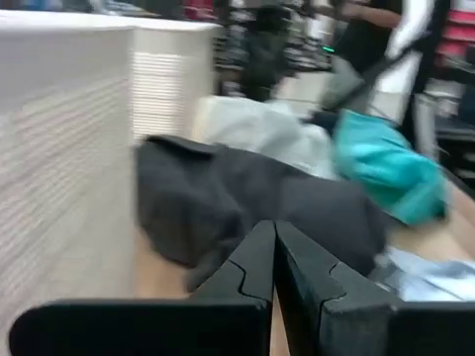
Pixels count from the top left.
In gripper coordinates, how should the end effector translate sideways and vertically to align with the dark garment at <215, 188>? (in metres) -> Move the gripper 0.042 m left and 0.058 m down.
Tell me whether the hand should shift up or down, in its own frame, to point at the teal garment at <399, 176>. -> It's down.
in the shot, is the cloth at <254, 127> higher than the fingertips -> Yes.
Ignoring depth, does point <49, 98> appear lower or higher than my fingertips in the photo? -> In the photo, point <49, 98> appears higher than the fingertips.
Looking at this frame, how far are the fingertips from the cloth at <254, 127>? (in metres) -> 0.362 m, roughly.
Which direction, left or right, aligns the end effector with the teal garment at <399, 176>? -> That's right.
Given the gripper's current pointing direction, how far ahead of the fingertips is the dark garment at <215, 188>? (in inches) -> Looks like 7.7 in.
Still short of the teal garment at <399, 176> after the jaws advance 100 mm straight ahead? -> yes
